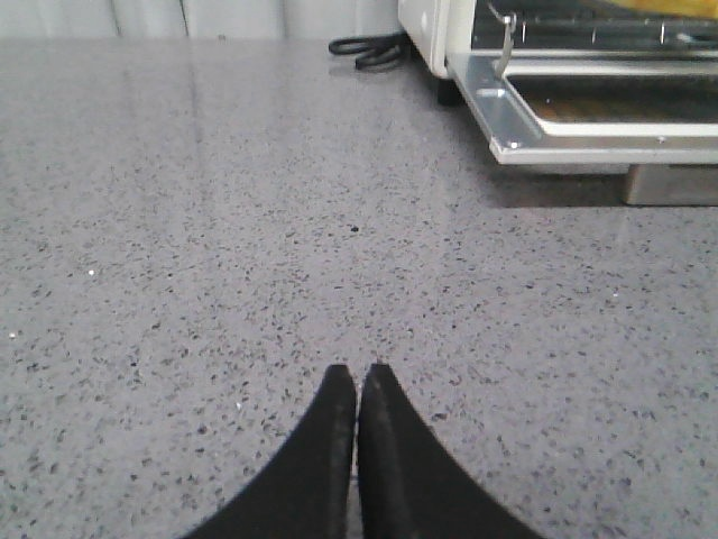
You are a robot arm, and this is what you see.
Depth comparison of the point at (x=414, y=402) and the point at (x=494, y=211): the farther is the point at (x=494, y=211).
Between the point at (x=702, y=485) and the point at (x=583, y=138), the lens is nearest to the point at (x=702, y=485).
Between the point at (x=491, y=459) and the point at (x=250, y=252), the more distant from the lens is the point at (x=250, y=252).
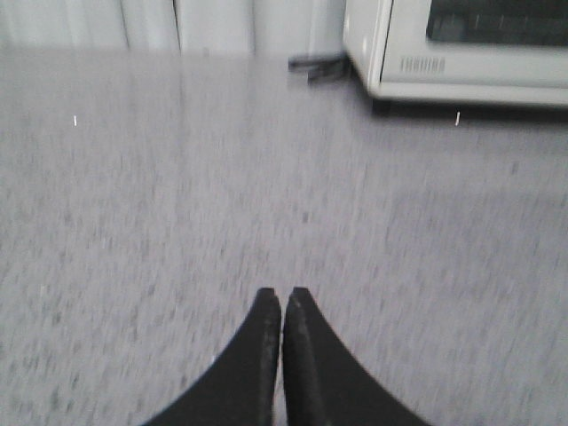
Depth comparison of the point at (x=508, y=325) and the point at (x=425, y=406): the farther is the point at (x=508, y=325).
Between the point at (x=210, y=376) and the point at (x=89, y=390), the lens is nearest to the point at (x=210, y=376).
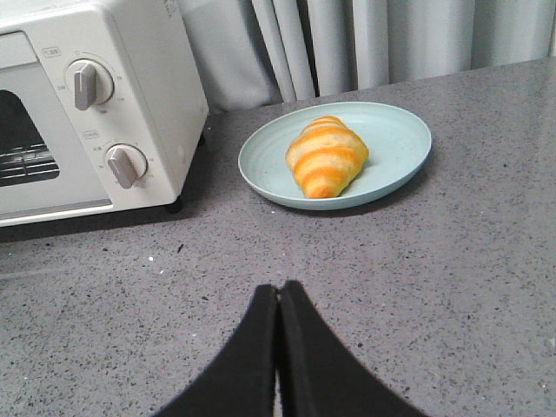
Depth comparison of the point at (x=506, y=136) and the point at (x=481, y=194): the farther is the point at (x=506, y=136).
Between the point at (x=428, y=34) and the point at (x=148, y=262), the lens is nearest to the point at (x=148, y=262).
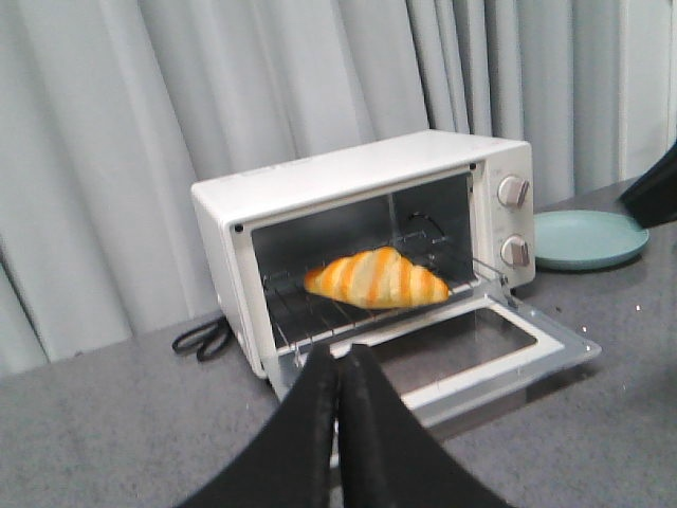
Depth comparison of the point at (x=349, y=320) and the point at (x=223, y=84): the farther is the point at (x=223, y=84).
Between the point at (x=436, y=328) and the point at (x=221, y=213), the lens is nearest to the point at (x=221, y=213).
